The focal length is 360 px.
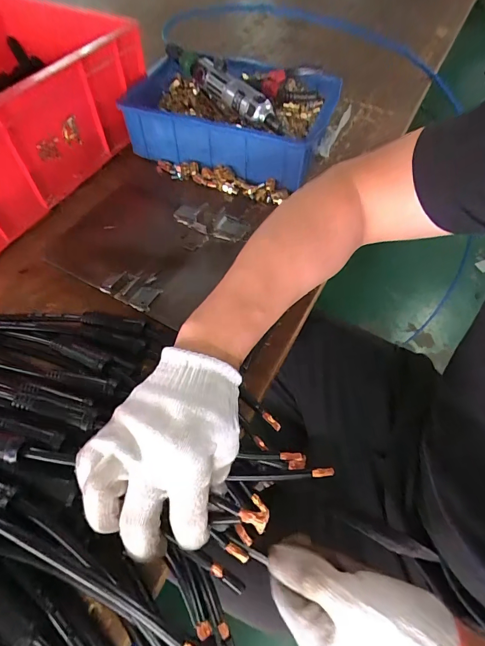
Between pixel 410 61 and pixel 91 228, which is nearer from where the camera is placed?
pixel 91 228

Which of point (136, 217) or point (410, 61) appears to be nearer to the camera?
point (136, 217)

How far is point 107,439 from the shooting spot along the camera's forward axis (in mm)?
263

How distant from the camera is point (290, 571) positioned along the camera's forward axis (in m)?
0.275

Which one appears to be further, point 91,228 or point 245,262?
point 91,228

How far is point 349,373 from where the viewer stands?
56.9cm

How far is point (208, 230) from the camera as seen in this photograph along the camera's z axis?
0.467 m

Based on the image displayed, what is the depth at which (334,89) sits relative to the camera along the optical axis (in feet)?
1.737

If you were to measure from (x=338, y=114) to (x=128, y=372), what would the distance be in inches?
21.04

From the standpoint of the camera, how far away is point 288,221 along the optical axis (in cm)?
36.2

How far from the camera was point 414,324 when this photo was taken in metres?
1.286

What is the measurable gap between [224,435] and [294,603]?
0.136 metres

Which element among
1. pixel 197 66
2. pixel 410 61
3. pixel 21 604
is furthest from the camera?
pixel 410 61

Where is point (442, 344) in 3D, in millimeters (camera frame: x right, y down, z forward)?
(688, 75, 1241)

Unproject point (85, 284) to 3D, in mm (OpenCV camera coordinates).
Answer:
(-188, -46, 434)

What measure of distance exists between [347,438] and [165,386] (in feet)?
1.134

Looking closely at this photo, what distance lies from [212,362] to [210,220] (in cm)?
24.4

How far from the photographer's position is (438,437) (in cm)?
41.1

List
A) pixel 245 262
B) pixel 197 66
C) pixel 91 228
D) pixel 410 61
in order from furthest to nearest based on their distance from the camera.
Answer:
pixel 410 61, pixel 197 66, pixel 91 228, pixel 245 262

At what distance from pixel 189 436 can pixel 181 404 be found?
25 mm

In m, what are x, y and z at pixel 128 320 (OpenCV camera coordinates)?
(-0.126, -0.003, 0.400)

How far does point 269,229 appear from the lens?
36.1 centimetres

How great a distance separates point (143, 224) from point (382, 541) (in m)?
0.490
